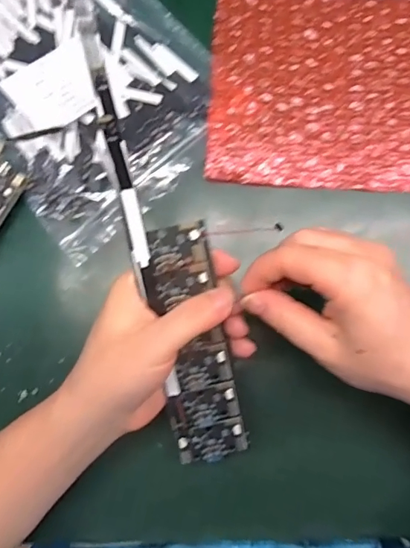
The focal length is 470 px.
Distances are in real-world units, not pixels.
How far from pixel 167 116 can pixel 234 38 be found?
0.070 metres

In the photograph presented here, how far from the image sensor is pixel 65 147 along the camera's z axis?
0.299 m

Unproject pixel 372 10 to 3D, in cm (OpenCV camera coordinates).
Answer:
(11.5, -18.1, 30.2)

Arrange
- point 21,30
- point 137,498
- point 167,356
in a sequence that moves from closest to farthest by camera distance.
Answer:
1. point 167,356
2. point 137,498
3. point 21,30

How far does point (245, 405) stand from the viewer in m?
0.282

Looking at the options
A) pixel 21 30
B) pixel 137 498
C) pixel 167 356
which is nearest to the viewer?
pixel 167 356

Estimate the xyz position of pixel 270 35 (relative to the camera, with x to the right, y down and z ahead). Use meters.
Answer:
(0.044, -0.161, 0.303)

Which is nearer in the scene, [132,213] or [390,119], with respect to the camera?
[132,213]

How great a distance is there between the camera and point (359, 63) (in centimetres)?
29.9

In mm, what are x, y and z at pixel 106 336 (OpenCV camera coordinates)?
(-46, 29, 225)

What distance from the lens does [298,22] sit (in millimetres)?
305

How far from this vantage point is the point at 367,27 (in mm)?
301

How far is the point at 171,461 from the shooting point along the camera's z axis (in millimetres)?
281

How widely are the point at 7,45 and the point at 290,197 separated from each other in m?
0.217

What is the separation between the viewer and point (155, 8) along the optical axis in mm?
314

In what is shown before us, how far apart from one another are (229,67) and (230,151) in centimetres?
5.8

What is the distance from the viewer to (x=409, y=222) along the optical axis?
291 millimetres

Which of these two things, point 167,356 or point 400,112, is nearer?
point 167,356

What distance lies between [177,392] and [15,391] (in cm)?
11.2

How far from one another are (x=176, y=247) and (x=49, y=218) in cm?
10.6

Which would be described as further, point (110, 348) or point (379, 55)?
point (379, 55)

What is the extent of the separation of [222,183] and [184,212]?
0.031 m

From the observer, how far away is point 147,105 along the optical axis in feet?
0.997
